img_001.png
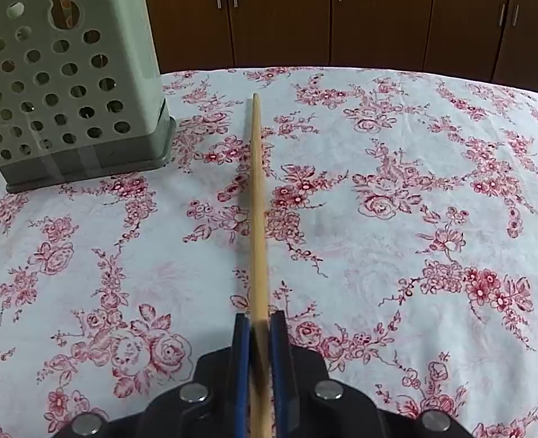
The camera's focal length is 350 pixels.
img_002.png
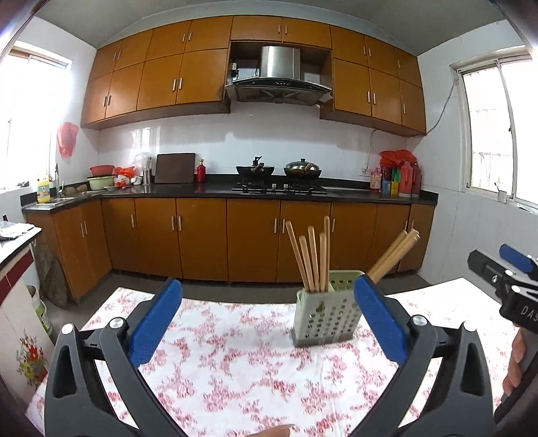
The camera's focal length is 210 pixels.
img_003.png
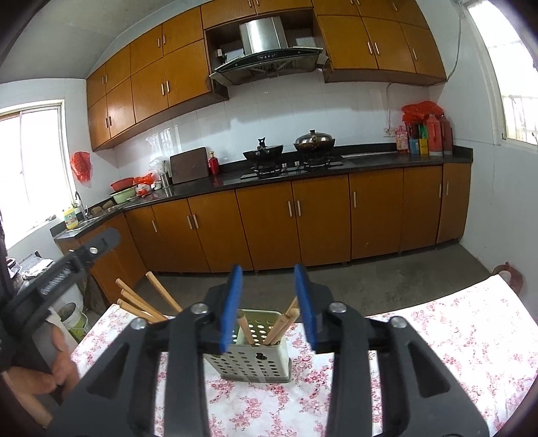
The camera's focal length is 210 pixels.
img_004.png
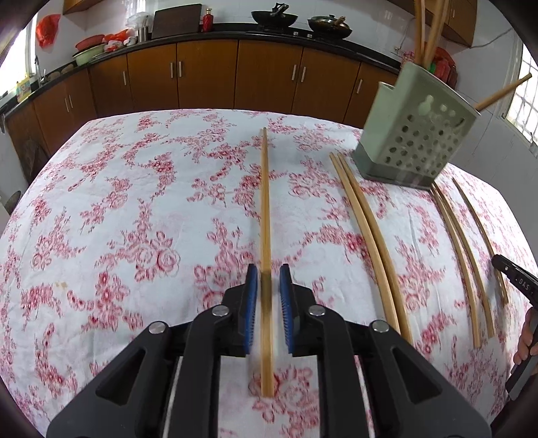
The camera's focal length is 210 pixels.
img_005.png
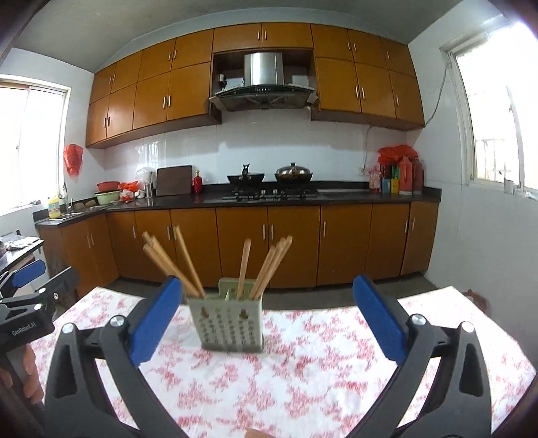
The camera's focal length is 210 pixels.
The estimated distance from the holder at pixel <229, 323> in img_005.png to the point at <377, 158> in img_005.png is 209.3 centimetres.
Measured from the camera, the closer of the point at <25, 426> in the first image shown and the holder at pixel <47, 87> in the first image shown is the point at <25, 426> in the first image shown.
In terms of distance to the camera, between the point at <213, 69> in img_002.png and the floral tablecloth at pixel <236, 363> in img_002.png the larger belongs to the point at <213, 69> in img_002.png.
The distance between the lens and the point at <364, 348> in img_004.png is 6.3 centimetres.
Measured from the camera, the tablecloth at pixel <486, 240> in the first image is 15.3 centimetres away.
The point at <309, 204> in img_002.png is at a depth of 144.9 centimetres.
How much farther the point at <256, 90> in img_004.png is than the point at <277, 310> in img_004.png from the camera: 98.7 centimetres.
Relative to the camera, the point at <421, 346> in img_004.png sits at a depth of 10.0 centimetres.
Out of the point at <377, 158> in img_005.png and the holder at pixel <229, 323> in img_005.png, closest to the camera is the holder at pixel <229, 323> in img_005.png.
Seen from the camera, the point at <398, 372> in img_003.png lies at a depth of 4.6 centimetres.
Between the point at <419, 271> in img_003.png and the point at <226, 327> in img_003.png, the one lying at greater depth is the point at <419, 271> in img_003.png.
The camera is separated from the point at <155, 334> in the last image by 7.6 centimetres.
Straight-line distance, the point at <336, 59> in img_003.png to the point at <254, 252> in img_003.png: 156.0 centimetres.
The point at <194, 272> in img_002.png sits 152.4 centimetres from the camera.
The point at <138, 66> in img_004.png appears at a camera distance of 85.0 centimetres.
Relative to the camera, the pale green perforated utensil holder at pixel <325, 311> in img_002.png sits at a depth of 31.7 centimetres.
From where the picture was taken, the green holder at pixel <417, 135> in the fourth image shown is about 16.3 centimetres away.
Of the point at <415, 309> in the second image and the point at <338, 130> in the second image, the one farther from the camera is the point at <338, 130> in the second image.
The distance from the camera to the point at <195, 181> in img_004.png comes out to 17.6 centimetres.
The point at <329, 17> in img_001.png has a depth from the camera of 112.0 centimetres.
